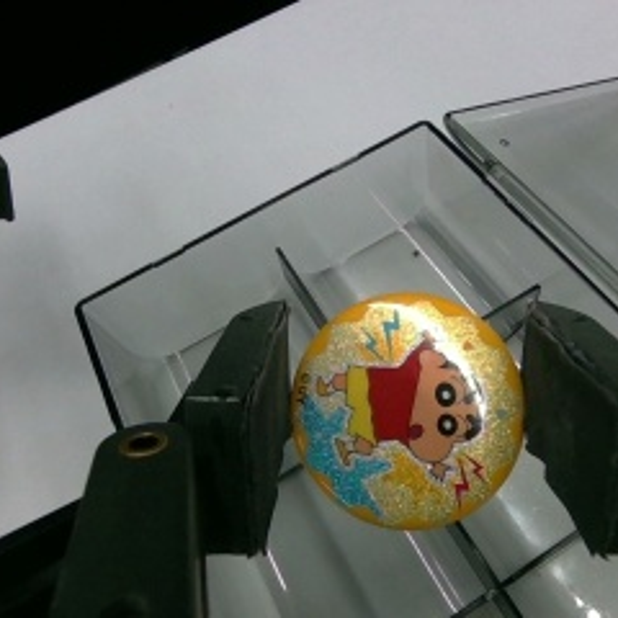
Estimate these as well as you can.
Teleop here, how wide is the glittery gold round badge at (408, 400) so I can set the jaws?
~3.6 cm
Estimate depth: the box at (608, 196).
~20.7 cm
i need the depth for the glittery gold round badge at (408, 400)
~8.6 cm
